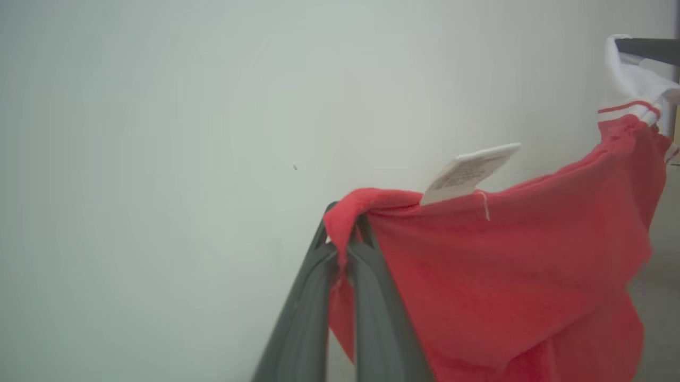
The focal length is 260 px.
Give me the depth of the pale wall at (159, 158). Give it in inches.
15
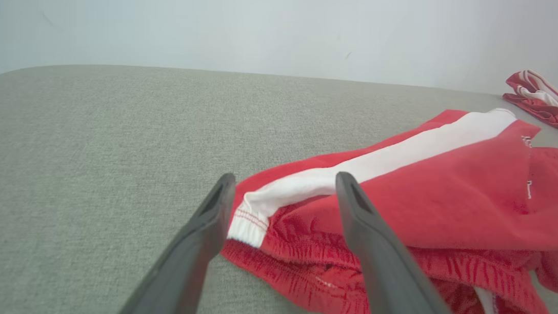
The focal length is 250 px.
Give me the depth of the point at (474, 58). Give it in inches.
24
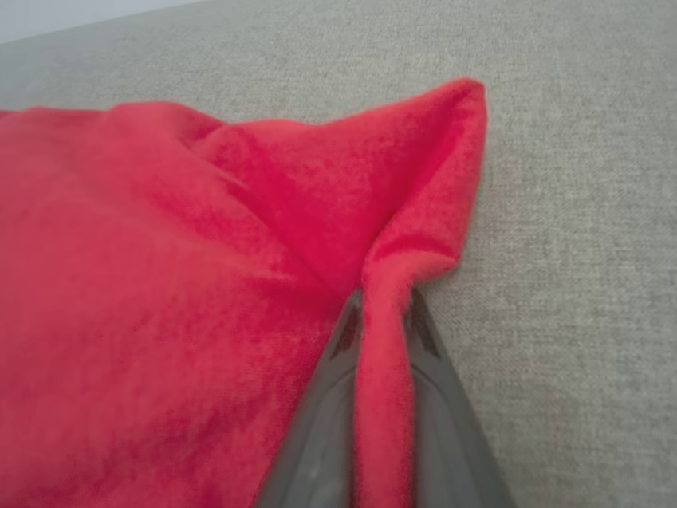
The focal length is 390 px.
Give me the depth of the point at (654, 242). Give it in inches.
3
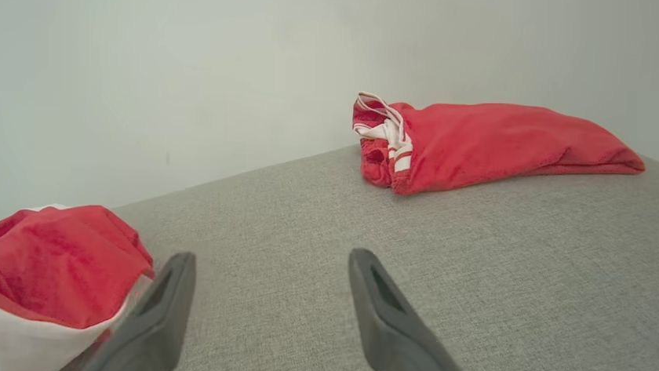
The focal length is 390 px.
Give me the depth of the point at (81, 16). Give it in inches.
20
